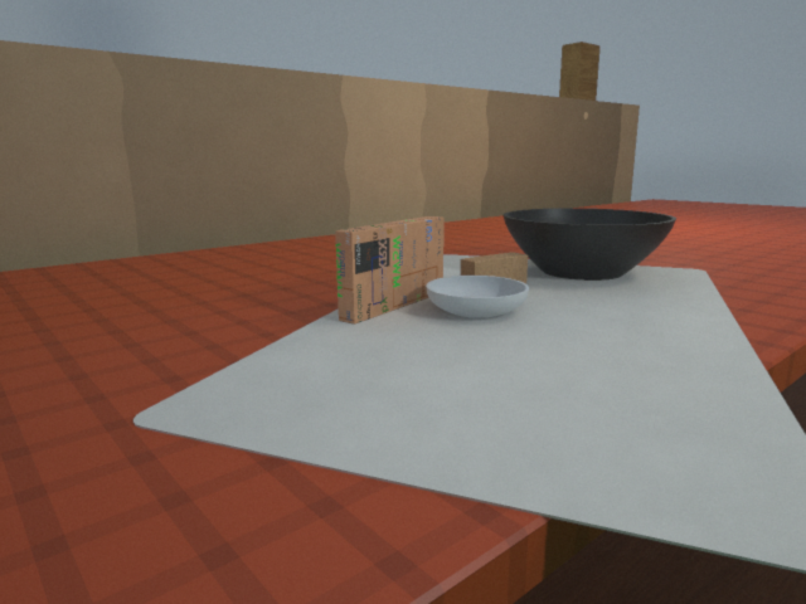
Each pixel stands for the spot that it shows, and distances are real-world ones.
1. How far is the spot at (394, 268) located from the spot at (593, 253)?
0.207 m
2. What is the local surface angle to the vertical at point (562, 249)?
36°
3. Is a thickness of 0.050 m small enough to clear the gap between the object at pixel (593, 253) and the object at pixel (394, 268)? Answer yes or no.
yes
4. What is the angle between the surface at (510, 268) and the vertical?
0°
